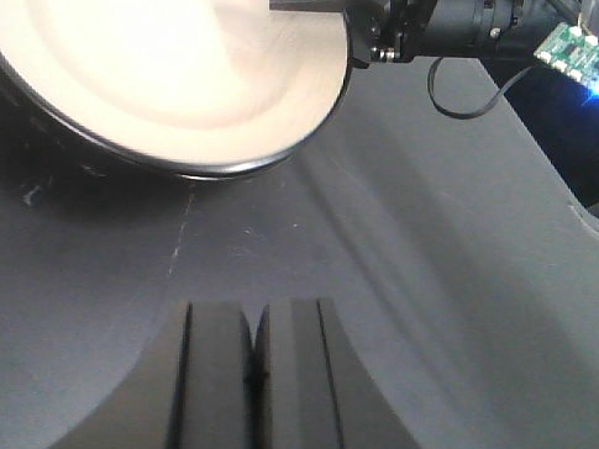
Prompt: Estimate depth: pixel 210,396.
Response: 85 mm

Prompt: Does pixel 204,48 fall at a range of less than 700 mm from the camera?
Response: yep

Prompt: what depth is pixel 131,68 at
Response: 346 mm

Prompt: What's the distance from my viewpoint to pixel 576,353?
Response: 518 mm

